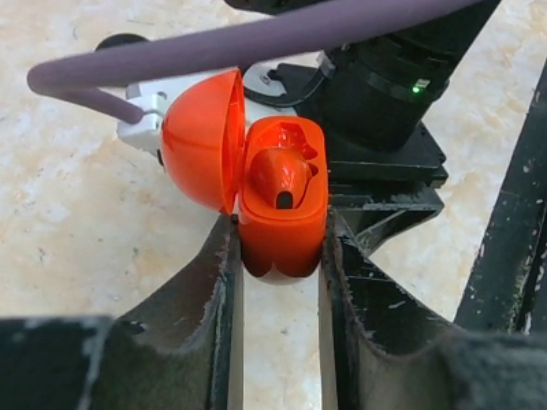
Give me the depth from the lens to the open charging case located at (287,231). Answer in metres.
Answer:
0.11 m.
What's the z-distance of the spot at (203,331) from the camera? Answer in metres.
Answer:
0.07 m.
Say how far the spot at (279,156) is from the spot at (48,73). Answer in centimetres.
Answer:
5 cm.
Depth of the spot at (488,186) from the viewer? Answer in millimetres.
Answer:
406 mm.
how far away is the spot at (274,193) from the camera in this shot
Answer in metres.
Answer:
0.11 m.
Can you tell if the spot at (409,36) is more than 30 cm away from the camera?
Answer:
No.
